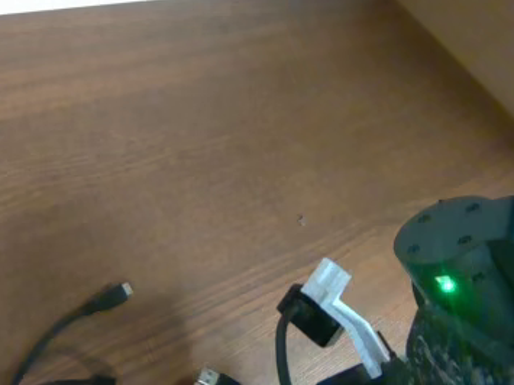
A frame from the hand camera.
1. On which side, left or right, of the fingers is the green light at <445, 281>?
right
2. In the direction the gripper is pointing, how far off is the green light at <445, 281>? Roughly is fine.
about 4in
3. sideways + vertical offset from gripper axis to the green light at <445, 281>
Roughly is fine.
right by 5in, down by 3in
